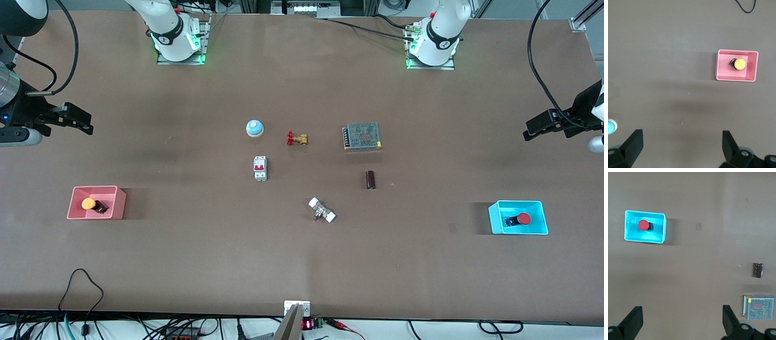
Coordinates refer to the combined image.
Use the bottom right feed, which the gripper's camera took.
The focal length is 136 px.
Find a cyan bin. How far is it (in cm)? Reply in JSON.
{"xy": [644, 240], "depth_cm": 53.6}
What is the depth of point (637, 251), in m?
0.577
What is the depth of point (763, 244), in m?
0.579
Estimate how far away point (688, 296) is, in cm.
60.5
